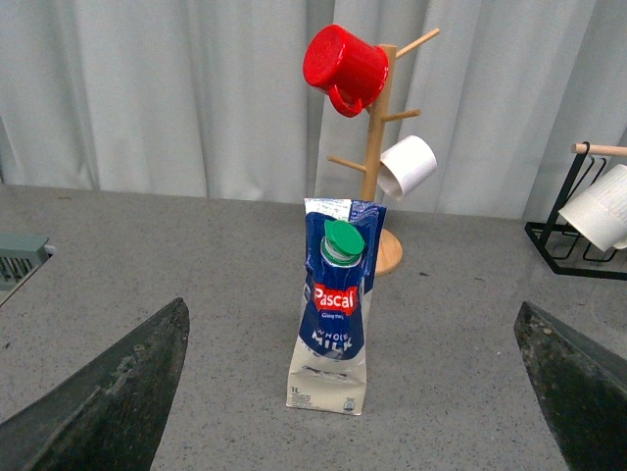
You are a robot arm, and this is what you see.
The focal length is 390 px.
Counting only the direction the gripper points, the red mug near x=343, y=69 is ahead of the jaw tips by 0.353 m.
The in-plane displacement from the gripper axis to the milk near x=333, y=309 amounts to 0.004 m right and 0.115 m down.
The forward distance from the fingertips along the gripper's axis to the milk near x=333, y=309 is 0.139 m.
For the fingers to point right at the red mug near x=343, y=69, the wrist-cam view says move up.
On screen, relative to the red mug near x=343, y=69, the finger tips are lower.
